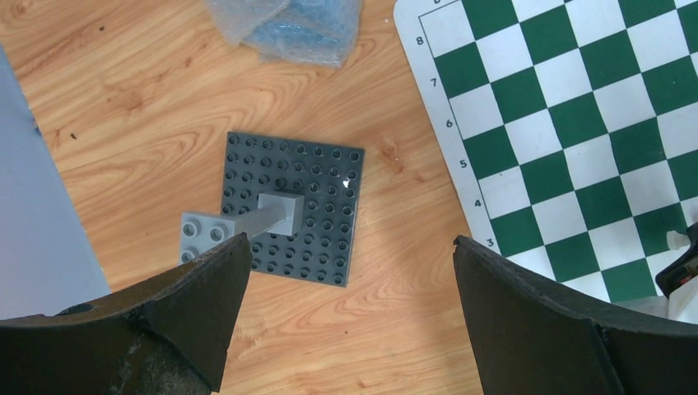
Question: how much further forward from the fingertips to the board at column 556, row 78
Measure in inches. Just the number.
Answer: 7

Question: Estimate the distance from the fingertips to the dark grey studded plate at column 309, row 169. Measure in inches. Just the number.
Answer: 7

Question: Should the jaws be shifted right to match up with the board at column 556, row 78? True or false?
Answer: true

